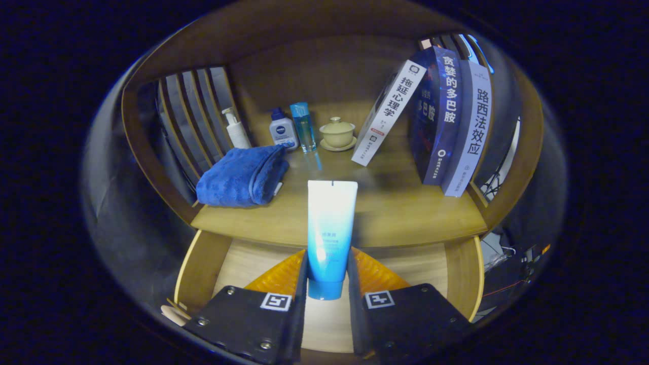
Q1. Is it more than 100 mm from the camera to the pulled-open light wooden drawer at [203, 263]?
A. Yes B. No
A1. A. Yes

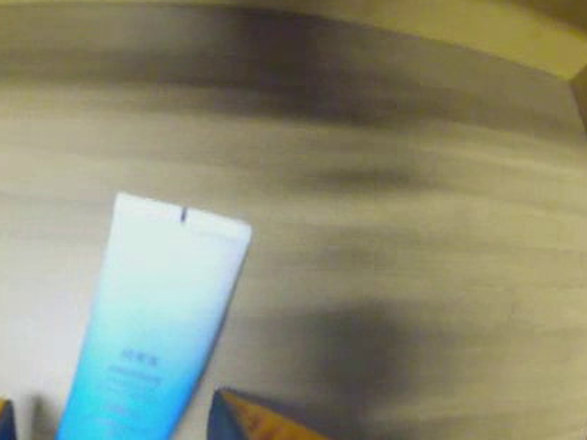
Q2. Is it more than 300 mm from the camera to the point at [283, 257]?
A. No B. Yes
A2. A. No

